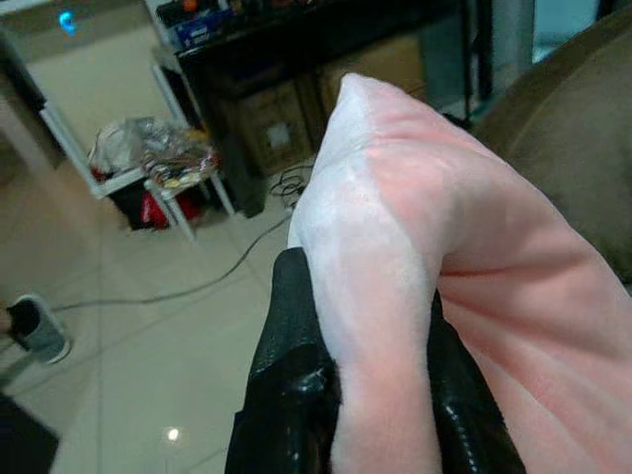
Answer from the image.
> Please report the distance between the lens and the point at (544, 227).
Somewhere near 105 mm.
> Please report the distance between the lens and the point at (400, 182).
Somewhere near 70 mm.
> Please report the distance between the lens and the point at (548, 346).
Somewhere near 105 mm.
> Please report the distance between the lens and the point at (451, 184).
Somewhere near 76 mm.
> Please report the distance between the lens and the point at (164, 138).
Somewhere near 1468 mm.
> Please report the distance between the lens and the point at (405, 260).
Somewhere near 60 mm.
